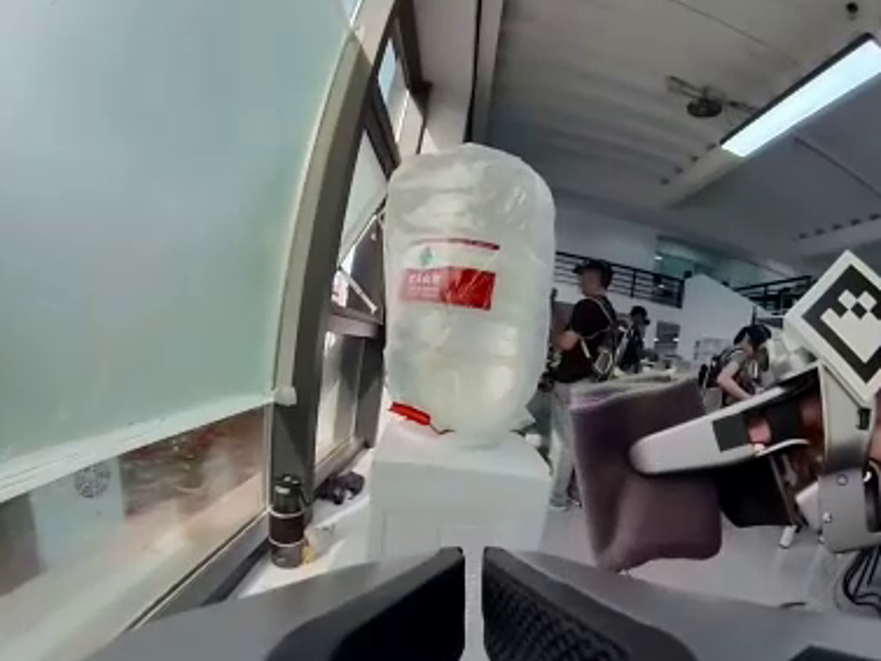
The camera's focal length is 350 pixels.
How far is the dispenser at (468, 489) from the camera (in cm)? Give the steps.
Real size ≈ 26.8 cm
Endpoints: (369, 486), (549, 493)
Size in pixels = √((549 - 369)² + (493 - 486)²) = 180 px
Distance = focal length × real size / size in pixels = 350 × 26.8 / 180 = 52.1 cm
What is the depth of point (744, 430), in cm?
17.2
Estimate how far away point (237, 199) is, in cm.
65.1
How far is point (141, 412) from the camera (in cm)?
48.4
